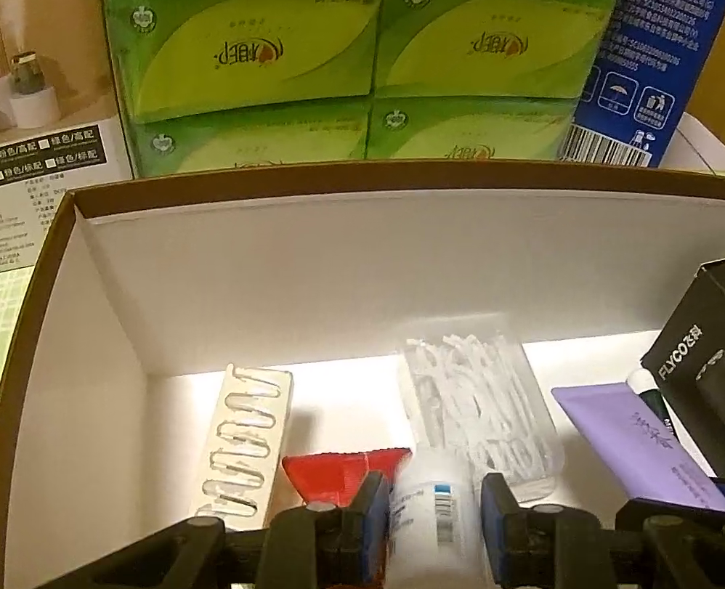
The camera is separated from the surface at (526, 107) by 30.3 centimetres.
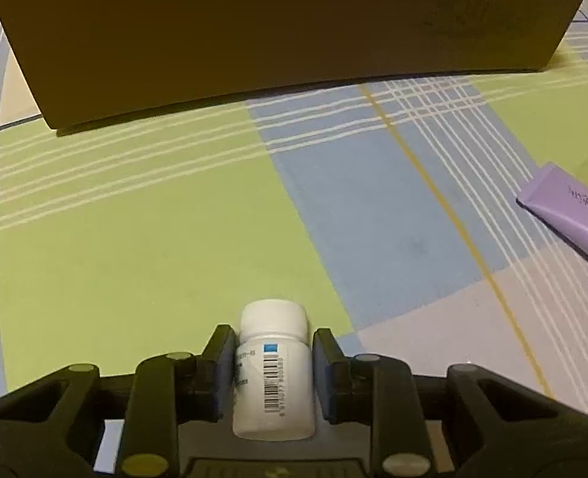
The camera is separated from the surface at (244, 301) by 18.1 centimetres.
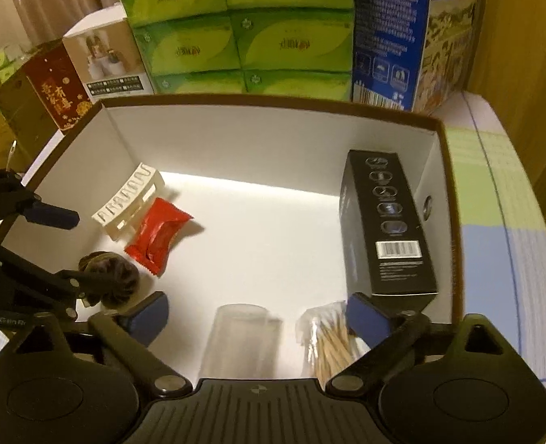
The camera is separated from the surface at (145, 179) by 29.4 centimetres.
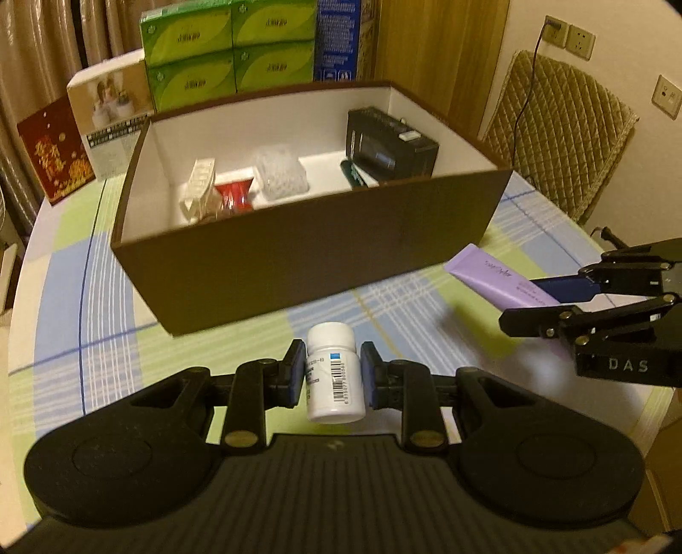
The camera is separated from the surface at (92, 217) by 35.6 centimetres.
